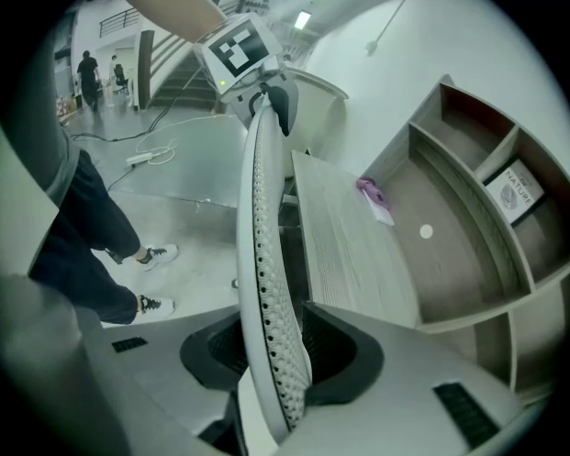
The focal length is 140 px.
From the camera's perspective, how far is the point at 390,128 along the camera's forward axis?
0.536 meters

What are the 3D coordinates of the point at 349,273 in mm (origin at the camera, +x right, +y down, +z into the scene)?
(148, 105, 292)

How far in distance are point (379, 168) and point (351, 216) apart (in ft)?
1.036

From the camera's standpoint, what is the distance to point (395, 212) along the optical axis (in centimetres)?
50.8

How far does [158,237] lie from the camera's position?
0.782 meters

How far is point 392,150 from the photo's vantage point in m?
0.440

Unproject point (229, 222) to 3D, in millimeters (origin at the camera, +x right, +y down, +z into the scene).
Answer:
(-387, -39, 917)

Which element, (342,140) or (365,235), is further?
(342,140)

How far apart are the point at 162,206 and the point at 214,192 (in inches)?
14.86

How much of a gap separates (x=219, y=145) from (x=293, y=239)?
3.856 ft

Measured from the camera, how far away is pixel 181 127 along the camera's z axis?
3.665 ft

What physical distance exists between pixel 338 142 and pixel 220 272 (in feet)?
4.329

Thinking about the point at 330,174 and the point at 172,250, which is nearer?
the point at 330,174

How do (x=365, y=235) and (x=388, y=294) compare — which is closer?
(x=388, y=294)

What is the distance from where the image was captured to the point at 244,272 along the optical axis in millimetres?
75

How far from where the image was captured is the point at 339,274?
11.06 inches

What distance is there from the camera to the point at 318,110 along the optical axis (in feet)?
2.395

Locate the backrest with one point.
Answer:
(262, 225)
